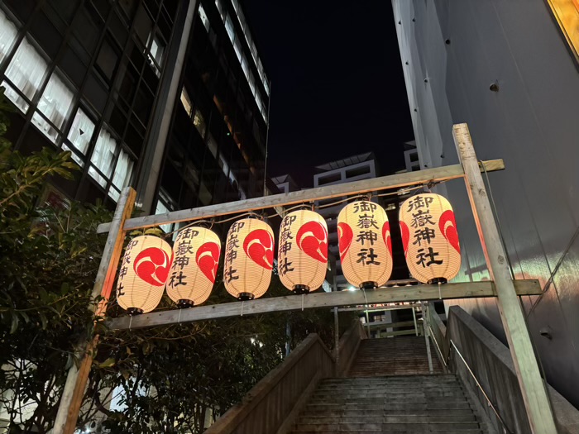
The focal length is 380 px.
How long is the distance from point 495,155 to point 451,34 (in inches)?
162

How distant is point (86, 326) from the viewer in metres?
4.53

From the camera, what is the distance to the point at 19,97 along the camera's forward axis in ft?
31.5

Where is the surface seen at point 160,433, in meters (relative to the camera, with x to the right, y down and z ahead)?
(-2.04, 3.41, 6.04)

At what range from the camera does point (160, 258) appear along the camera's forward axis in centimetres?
520

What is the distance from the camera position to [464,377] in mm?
8773

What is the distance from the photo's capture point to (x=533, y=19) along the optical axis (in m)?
4.62

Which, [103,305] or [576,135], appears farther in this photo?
[103,305]

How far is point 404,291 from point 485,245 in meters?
0.98

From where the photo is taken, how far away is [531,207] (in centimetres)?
528

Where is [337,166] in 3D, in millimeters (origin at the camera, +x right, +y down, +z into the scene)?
(8678, -9207, 70000)

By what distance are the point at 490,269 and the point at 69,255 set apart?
16.5 feet

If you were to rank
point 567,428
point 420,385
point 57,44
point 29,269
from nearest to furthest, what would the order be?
point 567,428 < point 29,269 < point 420,385 < point 57,44

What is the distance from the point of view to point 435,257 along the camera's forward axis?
4.23 m

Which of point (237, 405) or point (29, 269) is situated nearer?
point (29, 269)

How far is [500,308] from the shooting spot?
377cm

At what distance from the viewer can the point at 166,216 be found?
5672 mm

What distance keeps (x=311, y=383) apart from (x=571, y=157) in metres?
8.15

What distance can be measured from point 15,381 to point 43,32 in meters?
9.64

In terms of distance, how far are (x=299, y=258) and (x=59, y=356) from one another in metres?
3.29

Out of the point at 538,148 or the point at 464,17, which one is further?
the point at 464,17

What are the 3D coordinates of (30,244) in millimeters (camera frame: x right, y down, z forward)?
(-2586, 272, 3826)

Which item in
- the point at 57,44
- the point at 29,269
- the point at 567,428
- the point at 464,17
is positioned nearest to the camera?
the point at 567,428
